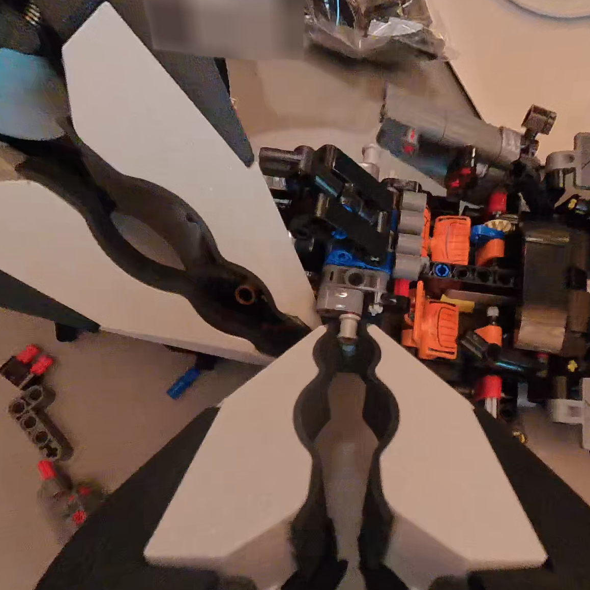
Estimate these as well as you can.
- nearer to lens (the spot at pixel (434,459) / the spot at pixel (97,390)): The spot at pixel (434,459)
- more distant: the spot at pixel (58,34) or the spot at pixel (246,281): The spot at pixel (246,281)
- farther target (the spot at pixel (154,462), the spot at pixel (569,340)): The spot at pixel (569,340)
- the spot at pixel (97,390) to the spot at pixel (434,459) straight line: 16 cm
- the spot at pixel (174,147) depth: 11 cm
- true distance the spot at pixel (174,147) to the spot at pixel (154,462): 7 cm
